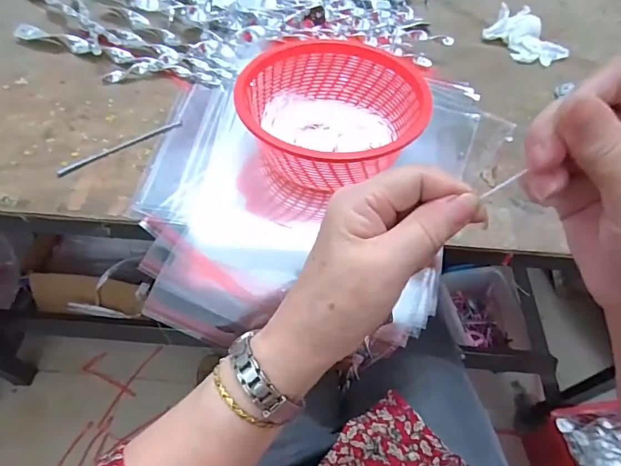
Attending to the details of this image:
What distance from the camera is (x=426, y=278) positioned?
388 millimetres

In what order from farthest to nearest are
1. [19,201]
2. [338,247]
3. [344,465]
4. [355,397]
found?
[355,397], [19,201], [344,465], [338,247]

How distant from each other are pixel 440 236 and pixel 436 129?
32.8 cm

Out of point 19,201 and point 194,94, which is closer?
point 19,201

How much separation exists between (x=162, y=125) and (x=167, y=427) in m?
0.358

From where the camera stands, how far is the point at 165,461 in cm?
21.5

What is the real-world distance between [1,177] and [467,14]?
2.229 feet

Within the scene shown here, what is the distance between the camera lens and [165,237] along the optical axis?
38.4 centimetres

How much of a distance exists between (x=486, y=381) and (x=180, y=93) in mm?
1123

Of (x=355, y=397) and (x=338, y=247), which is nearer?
(x=338, y=247)

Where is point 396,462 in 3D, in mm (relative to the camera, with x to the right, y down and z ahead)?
(76, 202, 365)

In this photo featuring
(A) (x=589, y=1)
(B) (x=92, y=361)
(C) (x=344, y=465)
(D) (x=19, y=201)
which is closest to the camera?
(C) (x=344, y=465)

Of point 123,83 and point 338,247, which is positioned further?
point 123,83

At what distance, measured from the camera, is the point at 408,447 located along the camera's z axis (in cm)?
38.7

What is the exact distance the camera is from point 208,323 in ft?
1.279

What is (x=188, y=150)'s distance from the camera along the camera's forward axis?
0.453m

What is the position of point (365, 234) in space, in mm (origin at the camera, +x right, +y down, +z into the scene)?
(27, 1, 204)

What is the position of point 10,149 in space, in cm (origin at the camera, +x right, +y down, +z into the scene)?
(-32.2, -8.9, 44.5)

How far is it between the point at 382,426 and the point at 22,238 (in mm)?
940

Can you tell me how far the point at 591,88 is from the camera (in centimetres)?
17.4

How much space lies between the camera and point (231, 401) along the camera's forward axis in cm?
21.3

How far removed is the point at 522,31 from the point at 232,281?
0.561m

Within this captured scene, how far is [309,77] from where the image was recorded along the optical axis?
18.69 inches
